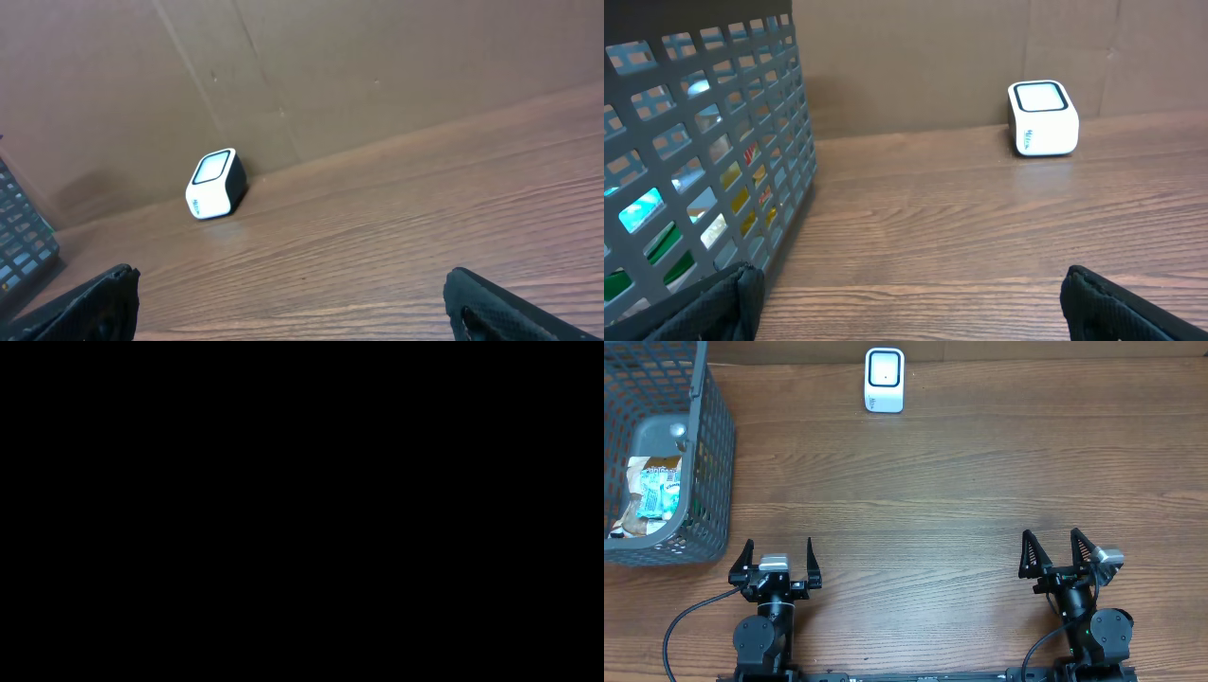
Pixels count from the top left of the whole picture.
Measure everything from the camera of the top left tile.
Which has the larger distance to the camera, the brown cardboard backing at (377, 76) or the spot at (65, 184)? The spot at (65, 184) lies farther out.
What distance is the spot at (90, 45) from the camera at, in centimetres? The camera is 62.1 cm from the spot at (90, 45).
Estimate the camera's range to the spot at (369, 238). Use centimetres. 37.8 cm, roughly.
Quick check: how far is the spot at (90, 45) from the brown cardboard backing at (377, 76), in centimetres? Close to 58.3 cm.
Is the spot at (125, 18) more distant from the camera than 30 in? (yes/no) no
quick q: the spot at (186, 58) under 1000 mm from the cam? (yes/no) yes
